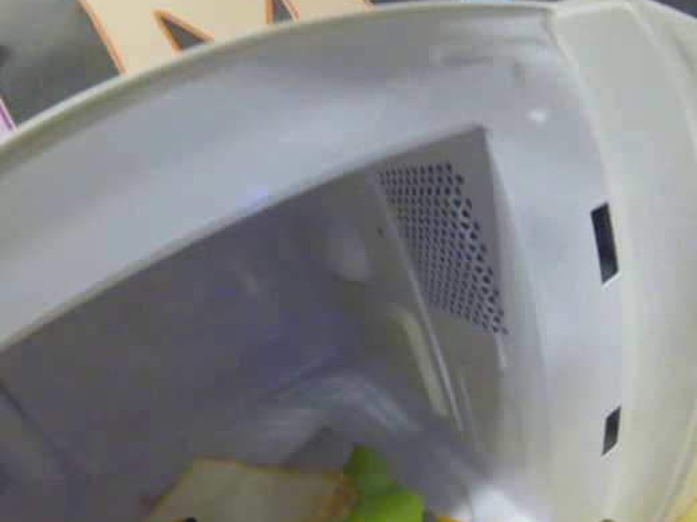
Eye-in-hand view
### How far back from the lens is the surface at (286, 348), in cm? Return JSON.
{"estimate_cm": 35.5}

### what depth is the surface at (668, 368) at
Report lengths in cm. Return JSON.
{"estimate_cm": 10.8}

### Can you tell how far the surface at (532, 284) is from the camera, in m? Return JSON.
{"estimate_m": 0.103}

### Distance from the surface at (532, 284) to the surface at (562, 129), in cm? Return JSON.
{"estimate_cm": 4.6}

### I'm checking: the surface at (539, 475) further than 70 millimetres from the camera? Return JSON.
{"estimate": true}

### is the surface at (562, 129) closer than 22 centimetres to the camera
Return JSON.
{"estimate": true}

